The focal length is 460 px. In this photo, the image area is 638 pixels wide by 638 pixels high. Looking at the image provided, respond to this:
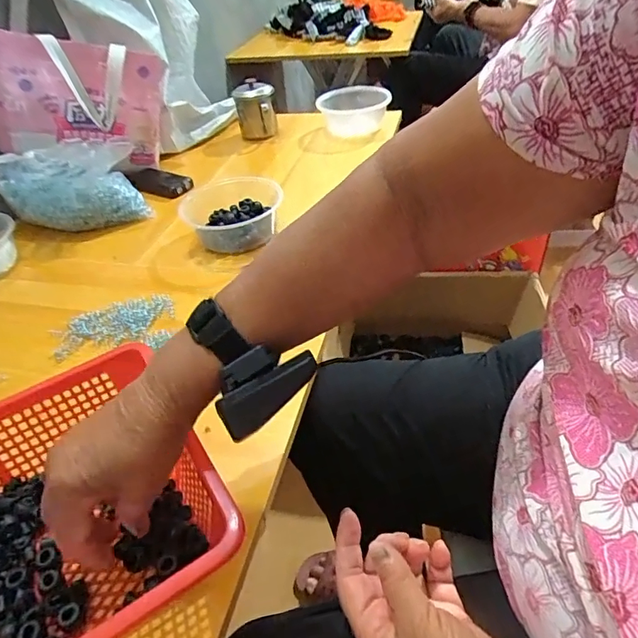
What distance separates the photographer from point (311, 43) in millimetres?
1508

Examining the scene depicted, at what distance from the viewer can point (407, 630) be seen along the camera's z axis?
0.881ft

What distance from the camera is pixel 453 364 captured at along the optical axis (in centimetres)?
47.3

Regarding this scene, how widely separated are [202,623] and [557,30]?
1.294 feet

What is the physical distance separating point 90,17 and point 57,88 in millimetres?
158

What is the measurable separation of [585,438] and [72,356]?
0.491 meters

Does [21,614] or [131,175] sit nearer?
[21,614]

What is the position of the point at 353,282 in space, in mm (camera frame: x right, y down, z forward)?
(24, -25, 321)

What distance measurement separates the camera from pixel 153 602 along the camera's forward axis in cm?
26.0

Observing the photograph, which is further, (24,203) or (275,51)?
(275,51)

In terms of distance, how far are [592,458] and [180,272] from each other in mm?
519

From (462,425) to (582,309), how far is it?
23.7 cm

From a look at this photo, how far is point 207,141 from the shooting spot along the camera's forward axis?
93.8 cm

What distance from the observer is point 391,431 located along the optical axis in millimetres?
455

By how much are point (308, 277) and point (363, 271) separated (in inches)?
1.56

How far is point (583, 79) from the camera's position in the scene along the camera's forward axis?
0.646 feet

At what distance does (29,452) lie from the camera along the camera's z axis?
39.7 centimetres

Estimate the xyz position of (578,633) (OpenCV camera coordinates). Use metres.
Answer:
(0.142, 0.173, 0.255)

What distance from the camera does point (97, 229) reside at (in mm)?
717

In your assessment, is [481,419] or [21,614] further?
[481,419]

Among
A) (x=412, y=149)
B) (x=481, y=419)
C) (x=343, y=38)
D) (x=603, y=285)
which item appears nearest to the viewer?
(x=603, y=285)

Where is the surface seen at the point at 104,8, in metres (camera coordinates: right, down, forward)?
(-0.351, -0.507, 0.759)

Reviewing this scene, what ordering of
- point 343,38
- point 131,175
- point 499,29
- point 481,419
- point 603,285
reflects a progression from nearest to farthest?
point 603,285 → point 481,419 → point 131,175 → point 499,29 → point 343,38
